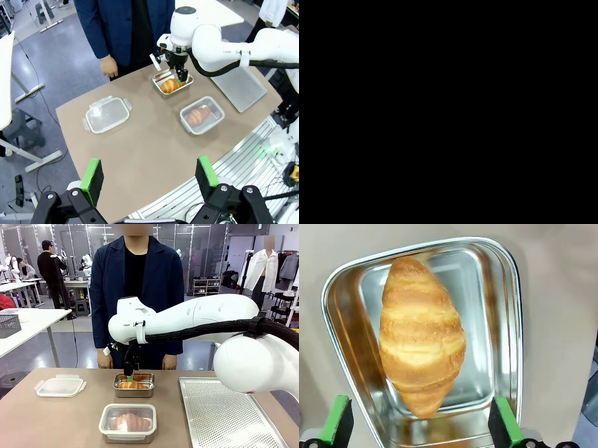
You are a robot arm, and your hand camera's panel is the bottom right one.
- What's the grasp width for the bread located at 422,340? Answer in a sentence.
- It's about 2.6 inches across.
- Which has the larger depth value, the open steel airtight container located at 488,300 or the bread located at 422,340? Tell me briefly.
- The open steel airtight container, by depth.
